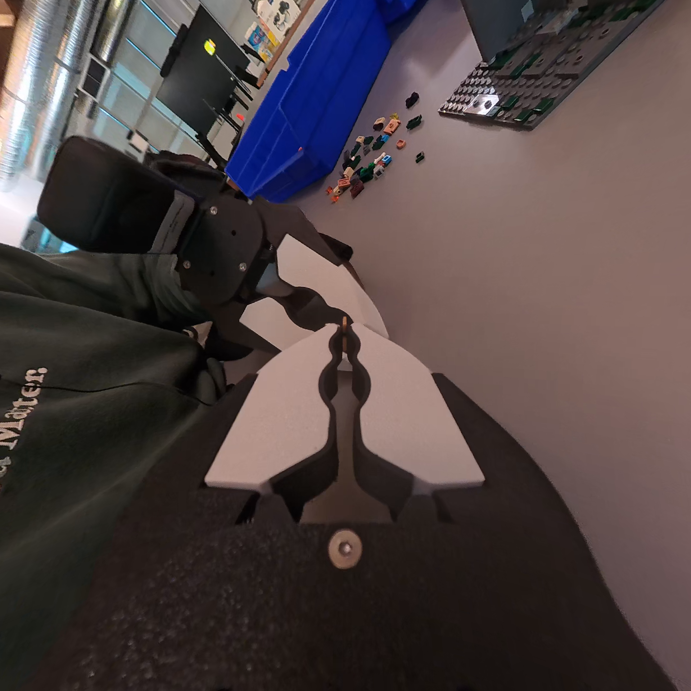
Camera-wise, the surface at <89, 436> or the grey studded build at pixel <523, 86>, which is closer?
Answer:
the grey studded build at pixel <523, 86>
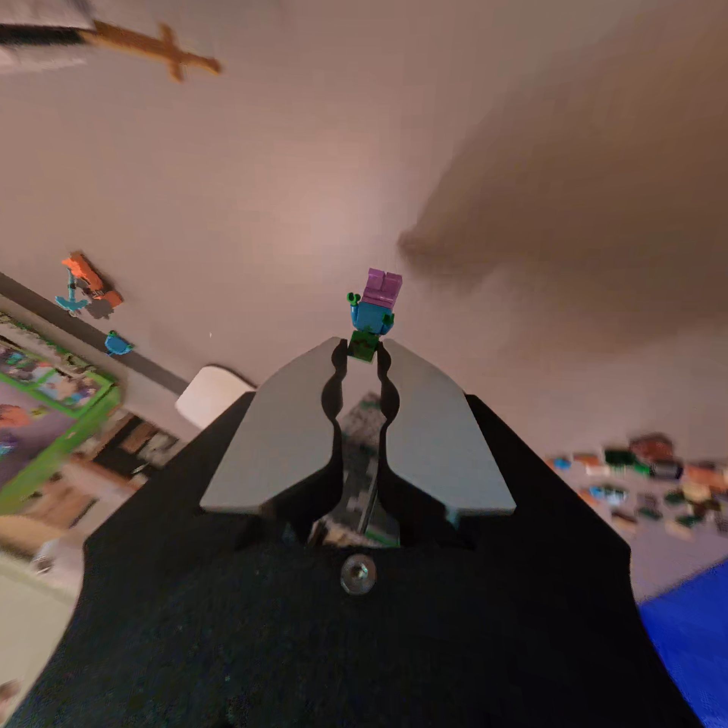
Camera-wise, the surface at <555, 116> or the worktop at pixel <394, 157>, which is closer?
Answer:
the surface at <555, 116>
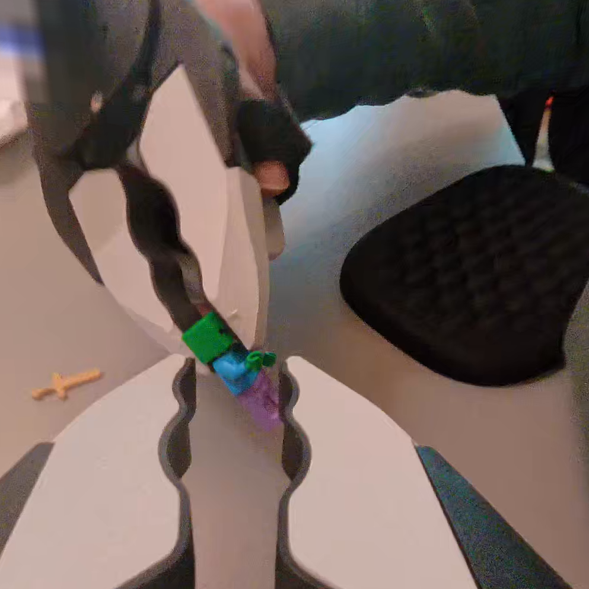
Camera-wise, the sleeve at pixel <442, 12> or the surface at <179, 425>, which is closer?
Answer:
the surface at <179, 425>
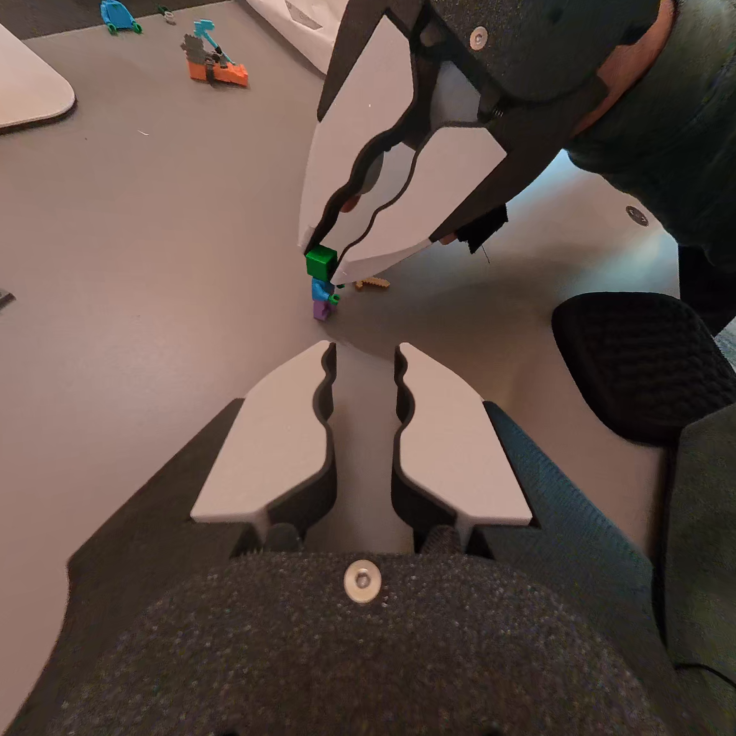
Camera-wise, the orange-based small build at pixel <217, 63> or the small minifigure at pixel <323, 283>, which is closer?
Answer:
the small minifigure
